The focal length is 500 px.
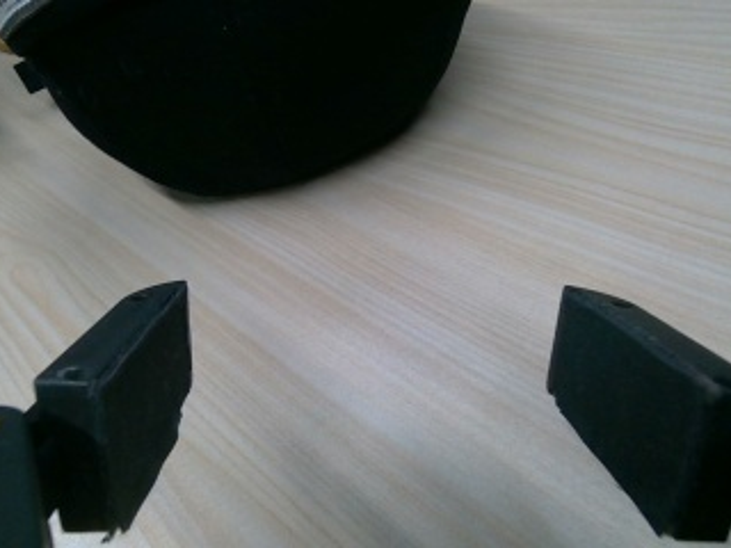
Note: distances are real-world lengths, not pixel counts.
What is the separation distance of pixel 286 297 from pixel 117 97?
0.296 feet

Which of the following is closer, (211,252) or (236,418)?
(236,418)

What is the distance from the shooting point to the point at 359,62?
0.18 metres

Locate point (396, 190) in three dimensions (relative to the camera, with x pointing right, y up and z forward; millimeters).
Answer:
(12, 33, 196)

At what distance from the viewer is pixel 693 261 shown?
161mm

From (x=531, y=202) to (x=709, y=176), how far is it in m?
0.06

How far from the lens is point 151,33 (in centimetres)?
14.8

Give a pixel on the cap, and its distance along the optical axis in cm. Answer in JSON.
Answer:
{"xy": [238, 92], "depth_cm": 16.6}

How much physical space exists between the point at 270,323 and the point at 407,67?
111 millimetres

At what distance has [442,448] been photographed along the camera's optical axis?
0.13 m

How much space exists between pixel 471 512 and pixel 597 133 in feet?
0.51

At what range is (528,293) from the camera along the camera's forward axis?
0.16 metres

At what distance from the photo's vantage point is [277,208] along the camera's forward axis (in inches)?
7.79

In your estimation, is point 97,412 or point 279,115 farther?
point 279,115

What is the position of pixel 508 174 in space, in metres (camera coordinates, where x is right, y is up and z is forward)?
(0.054, 0.038, 0.196)

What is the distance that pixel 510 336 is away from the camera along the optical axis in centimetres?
15.0

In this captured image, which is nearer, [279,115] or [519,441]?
[519,441]

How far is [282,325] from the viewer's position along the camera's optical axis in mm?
161
